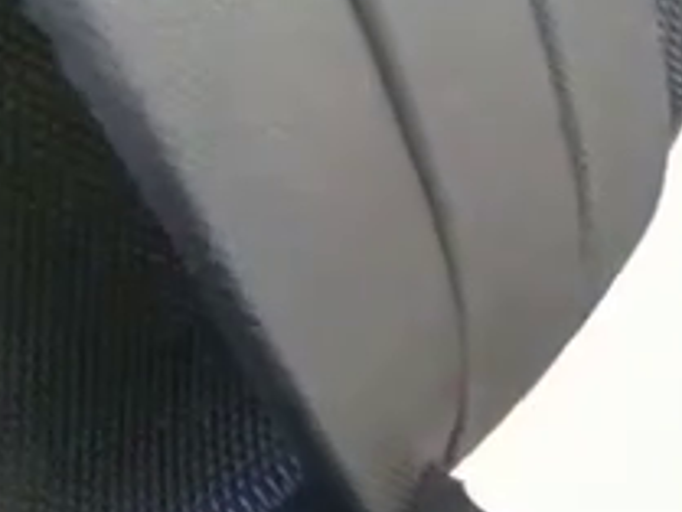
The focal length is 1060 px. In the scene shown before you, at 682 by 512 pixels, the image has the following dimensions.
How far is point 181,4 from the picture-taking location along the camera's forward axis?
0.263 ft

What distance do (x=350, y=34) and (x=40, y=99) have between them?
4.7 centimetres

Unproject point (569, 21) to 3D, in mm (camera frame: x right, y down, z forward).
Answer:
(23, -24, 113)

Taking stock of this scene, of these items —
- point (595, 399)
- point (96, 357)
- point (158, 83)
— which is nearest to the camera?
point (158, 83)

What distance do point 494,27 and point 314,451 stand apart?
0.044 meters

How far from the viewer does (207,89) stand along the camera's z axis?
0.082m

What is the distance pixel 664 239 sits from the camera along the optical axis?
202mm

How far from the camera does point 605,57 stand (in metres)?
0.118

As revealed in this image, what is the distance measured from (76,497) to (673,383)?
13.6cm

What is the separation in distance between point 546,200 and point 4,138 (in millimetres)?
62

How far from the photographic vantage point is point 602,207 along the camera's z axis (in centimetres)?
12.2

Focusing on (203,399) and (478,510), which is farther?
(203,399)

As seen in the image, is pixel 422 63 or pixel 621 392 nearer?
pixel 422 63

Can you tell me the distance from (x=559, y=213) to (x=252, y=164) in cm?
4.3

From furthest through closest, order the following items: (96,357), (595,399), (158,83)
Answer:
(595,399)
(96,357)
(158,83)

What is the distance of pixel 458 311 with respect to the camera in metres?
0.106

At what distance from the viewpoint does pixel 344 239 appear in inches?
3.68

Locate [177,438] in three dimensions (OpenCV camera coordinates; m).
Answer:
(-0.021, 0.023, 0.132)

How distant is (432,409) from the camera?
0.104 m

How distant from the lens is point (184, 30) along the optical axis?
0.080 m

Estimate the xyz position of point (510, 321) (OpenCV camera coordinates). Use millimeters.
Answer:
(18, 7, 113)
